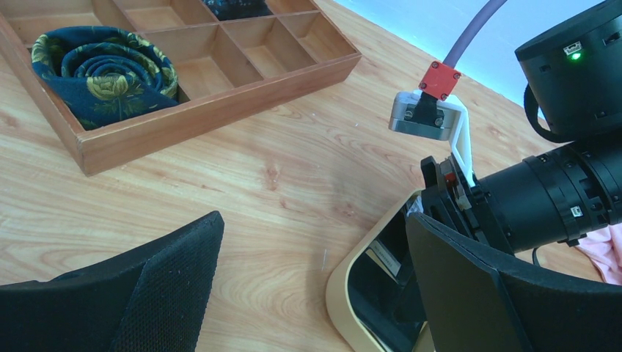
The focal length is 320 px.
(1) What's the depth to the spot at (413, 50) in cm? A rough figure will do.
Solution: I'd say 63 centimeters.
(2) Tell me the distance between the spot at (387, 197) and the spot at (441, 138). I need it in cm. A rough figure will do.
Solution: I'd say 18 centimeters.
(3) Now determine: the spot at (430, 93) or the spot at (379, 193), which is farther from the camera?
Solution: The spot at (379, 193) sits farther back.
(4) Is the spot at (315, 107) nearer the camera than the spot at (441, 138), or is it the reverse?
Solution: The spot at (441, 138), it seems.
